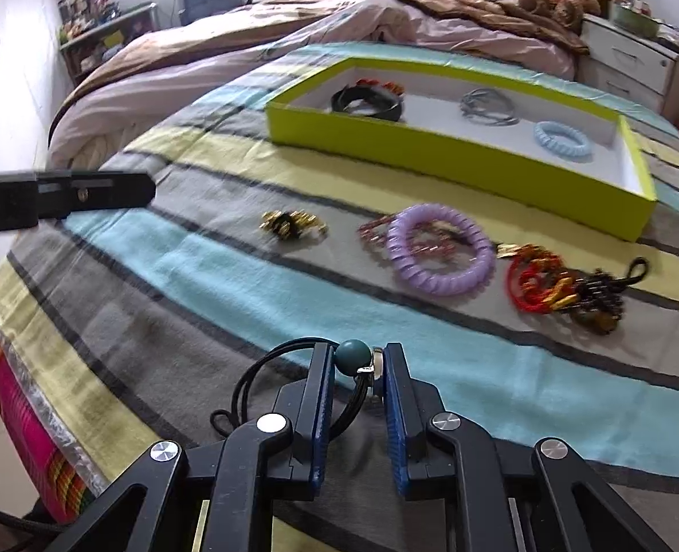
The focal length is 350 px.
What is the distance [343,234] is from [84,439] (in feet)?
0.559

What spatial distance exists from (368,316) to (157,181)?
0.204 m

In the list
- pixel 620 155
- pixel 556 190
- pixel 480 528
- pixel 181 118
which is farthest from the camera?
pixel 181 118

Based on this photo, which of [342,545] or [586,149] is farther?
[586,149]

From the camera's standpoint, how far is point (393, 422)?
0.082 m

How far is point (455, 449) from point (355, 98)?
0.299 m

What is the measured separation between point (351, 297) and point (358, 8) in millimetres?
833

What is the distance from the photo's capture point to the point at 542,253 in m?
0.157

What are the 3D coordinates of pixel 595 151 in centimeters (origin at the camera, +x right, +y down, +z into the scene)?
(21.7, -10.5, 22.8)

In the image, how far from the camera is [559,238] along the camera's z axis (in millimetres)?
172

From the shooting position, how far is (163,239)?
0.198m

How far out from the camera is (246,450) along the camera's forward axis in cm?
6.7

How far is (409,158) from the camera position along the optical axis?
0.213m

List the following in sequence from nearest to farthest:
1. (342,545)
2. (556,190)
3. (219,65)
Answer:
(342,545), (556,190), (219,65)

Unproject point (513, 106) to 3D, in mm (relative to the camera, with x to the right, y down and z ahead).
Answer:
(160, -156, 271)

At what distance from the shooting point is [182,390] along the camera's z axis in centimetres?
13.4

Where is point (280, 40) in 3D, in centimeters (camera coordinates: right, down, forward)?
(-14.0, -53.2, 66.7)

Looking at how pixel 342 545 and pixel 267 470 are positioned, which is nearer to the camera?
pixel 267 470

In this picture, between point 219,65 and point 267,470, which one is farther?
point 219,65

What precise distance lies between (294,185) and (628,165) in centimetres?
24.9

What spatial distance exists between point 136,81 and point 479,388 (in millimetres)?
822

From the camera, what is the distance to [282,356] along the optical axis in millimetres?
142

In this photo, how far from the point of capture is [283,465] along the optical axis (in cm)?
6.8
